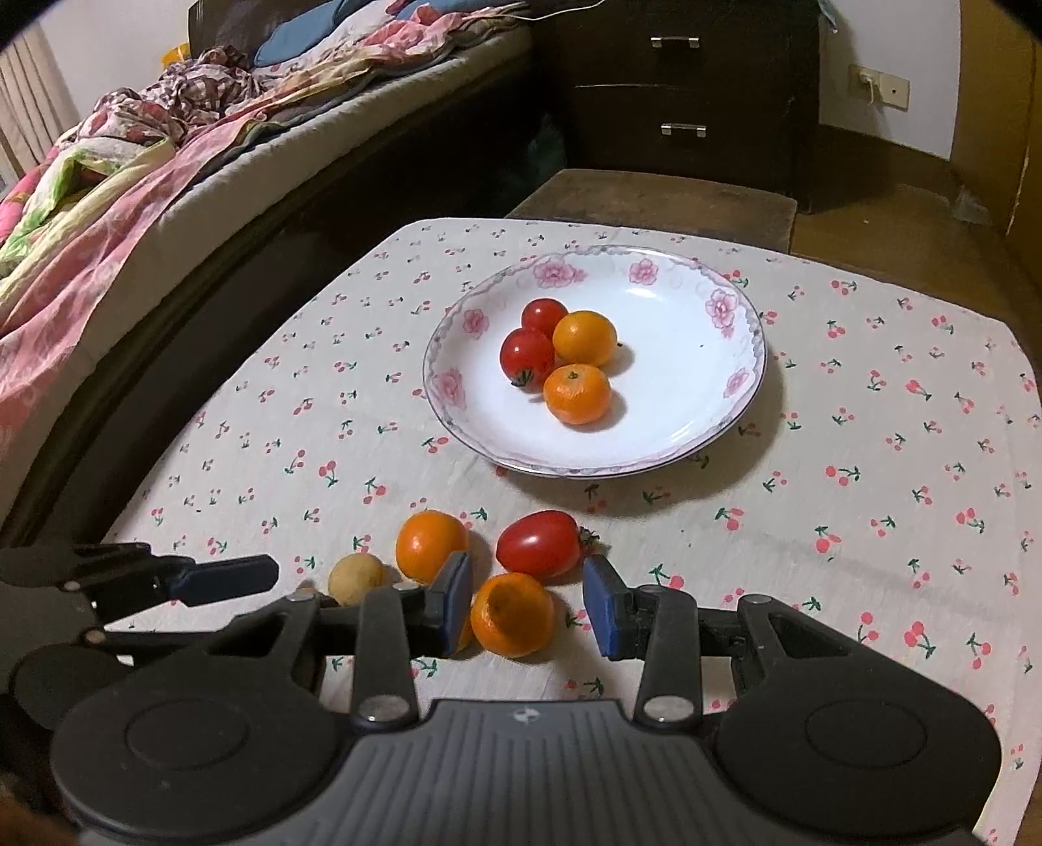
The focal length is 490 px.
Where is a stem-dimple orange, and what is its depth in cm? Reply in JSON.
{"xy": [513, 614], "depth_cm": 18.1}
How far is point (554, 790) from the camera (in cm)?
4.3
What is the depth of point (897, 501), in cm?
19.0
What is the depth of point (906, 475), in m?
0.196
